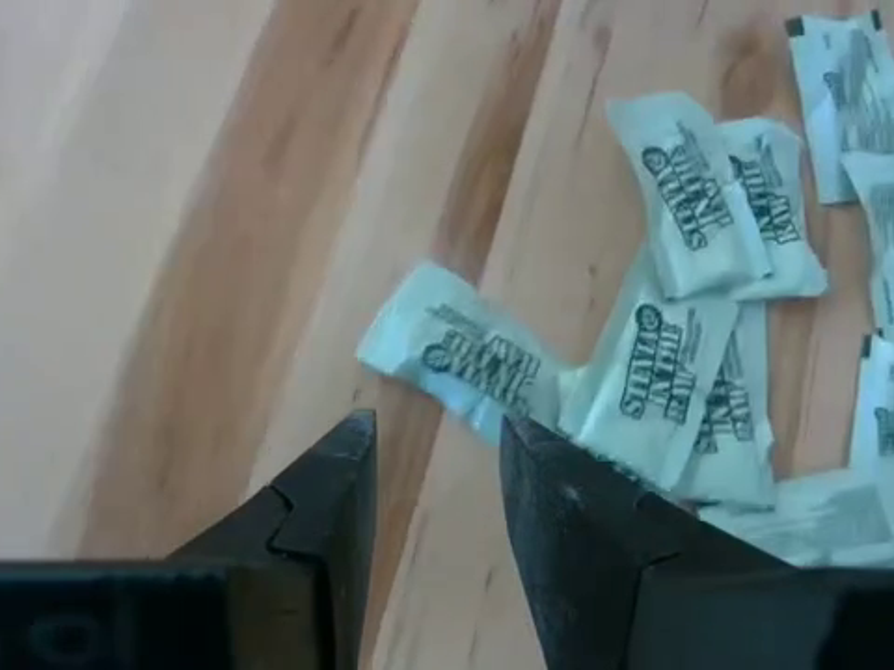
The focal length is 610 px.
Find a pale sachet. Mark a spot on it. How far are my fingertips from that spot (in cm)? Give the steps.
Where the fingertips would meet: at (448, 445), depth: about 11.0 cm
Pale sachet: at (704, 233), depth: about 17.7 cm
Forward = object depth - fingertip depth = 17.7 - 11.0 = 6.7 cm
Right of the fingertips: about 8.2 cm
Down from the fingertips: about -5.1 cm
Straight-line distance = sqrt(forward^2 + right^2 + down^2) = sqrt(6.7^2 + 8.2^2 + (-5.1)^2) = 11.8 cm
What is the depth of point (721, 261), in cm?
17.6
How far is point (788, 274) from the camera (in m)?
0.177
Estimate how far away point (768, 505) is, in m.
0.162
